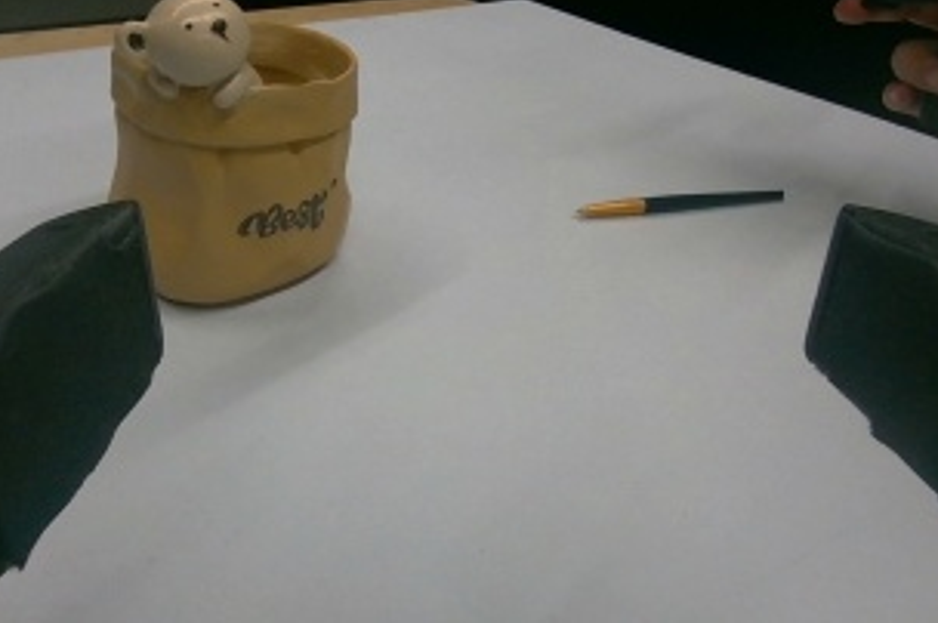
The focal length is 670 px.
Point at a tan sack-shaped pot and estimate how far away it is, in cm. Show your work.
Pixel: (229, 171)
Opposite edges: (118, 160), (344, 160)
Apparent size = 344 - 118 = 226 px
Real size: about 7.2 cm
Depth = focal length * real size / apparent size = 670 * 7.2 / 226 = 21.3 cm
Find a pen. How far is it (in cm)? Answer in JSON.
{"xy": [683, 202], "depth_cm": 35.0}
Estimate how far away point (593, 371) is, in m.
0.231
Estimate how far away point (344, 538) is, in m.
0.164
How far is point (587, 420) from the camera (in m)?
0.211
